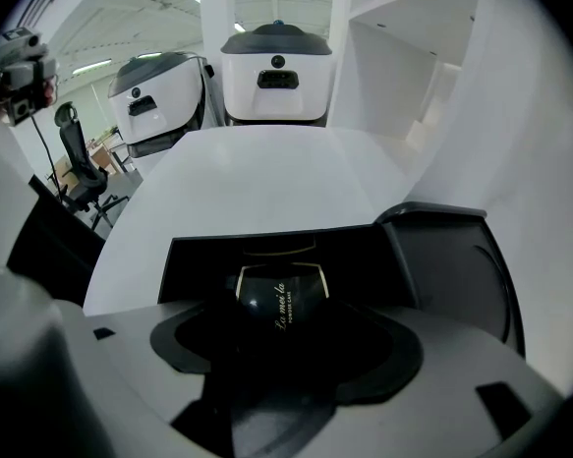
> Estimate depth: the spot at (261, 158). A rough figure will do.
Around 0.23 metres.
> What's the range from the camera to the box at (202, 257)? A rough figure will do.
It's roughly 0.10 metres from the lens.
> What's the distance to the spot at (315, 123) from the camera position? A rough figure will do.
0.63 metres, roughly.
> By how much does the camera's distance to the spot at (407, 184) exceed its distance to the spot at (278, 233)? A rough figure will do.
The gap is 0.10 metres.
